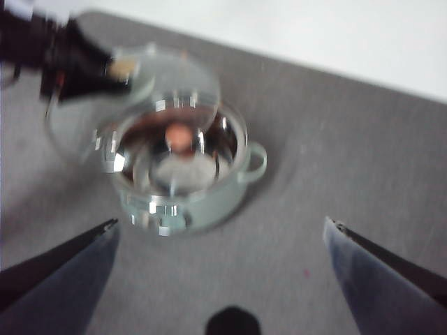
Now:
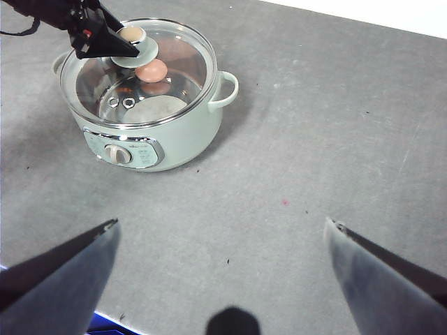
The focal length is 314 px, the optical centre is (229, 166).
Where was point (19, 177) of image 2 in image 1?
[57, 226]
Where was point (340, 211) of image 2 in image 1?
hidden
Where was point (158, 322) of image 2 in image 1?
out of view
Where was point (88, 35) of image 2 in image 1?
moved
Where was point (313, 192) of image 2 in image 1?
hidden
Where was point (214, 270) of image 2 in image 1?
out of view
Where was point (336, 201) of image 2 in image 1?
hidden
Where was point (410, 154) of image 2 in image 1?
[436, 231]
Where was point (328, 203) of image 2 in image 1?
hidden
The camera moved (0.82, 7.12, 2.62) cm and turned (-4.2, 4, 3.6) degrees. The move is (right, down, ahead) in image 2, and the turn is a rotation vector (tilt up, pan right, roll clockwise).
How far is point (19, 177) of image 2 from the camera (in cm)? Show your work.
Same point in image 1: (57, 226)
Lens distortion: small
With the camera's turn undone = (57, 226) rotated by (4.2, -4, -3.6) degrees = (33, 216)
Disparity in y = 216 − 177 = 39 px
Pixels from centre = 216 − 166 = 50 px
Depth = (focal length × move down − pixels from centre × move ahead) ÷ disparity = (314 × 7.12 − 50 × 2.62) ÷ 39 = (2235.68 − 131) ÷ 39 = 2104.68 ÷ 39 = 54.0 cm
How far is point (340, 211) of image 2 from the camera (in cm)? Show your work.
Same point in image 1: hidden, so can't triangulate
Depth ≈ 50.4 cm
